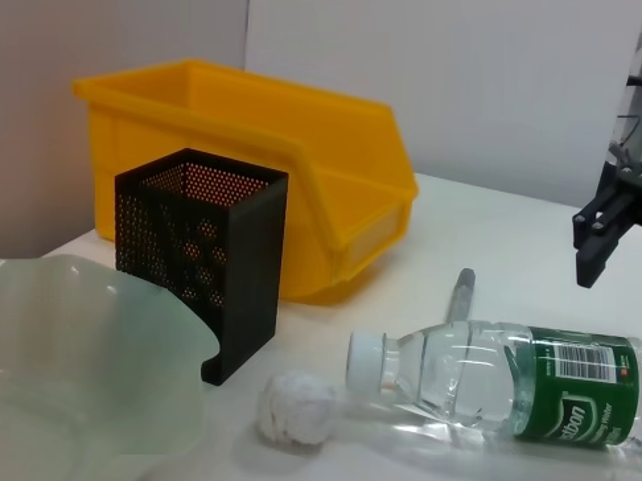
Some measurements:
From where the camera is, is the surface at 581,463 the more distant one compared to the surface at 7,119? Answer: no
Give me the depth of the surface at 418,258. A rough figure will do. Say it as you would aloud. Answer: six hundred forty-eight millimetres
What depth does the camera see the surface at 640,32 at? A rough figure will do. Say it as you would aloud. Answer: seven hundred eighty-eight millimetres
